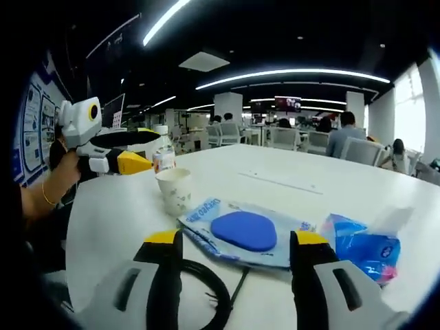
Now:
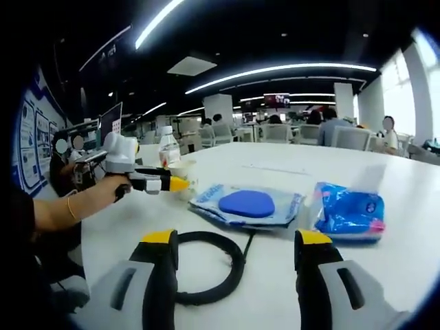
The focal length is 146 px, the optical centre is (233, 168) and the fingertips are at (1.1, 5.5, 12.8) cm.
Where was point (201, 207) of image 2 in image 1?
[190, 229]
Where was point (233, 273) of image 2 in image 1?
[216, 320]
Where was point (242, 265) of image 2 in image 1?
[228, 311]
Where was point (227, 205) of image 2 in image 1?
[221, 230]
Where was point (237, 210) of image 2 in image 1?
[231, 238]
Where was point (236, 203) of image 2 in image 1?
[231, 228]
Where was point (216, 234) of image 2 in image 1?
[204, 266]
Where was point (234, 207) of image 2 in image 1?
[229, 234]
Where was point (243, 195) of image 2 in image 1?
[240, 218]
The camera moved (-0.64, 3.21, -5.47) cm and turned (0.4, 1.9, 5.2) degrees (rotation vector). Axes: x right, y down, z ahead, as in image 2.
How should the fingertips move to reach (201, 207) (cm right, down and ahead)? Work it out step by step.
In image 1: (190, 229)
Lens distortion: too large to triangulate
Depth ≈ 27.6 cm
Right of the camera ≈ -6.2 cm
Down from the camera ≈ 7.8 cm
From the fingertips = (right, down, depth) − fingertips = (-6.2, 7.8, 27.6) − (1.1, 5.5, 12.8) = (-7.3, 2.3, 14.8) cm
Would the fingertips close on that exact spot? no
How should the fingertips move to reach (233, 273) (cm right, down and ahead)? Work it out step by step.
In image 1: (216, 320)
Lens distortion: too large to triangulate
Depth ≈ 13.7 cm
Right of the camera ≈ 0.0 cm
Down from the camera ≈ 12.2 cm
From the fingertips = (right, down, depth) − fingertips = (0.0, 12.2, 13.7) − (1.1, 5.5, 12.8) = (-1.1, 6.7, 0.9) cm
Would the fingertips close on that exact spot? no
